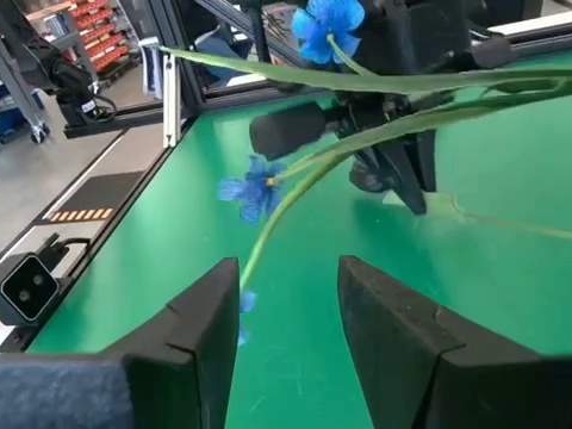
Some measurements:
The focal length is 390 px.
What depth does the camera see the point at <287, 284> at, in mm?

roughly 302 millimetres

Of the point at <541, 41> and the point at <458, 323>, which lies nearer to the camera?

the point at <458, 323>

Let me know the depth of the point at <520, 151>. Report lengths in mm.

roughly 381 millimetres

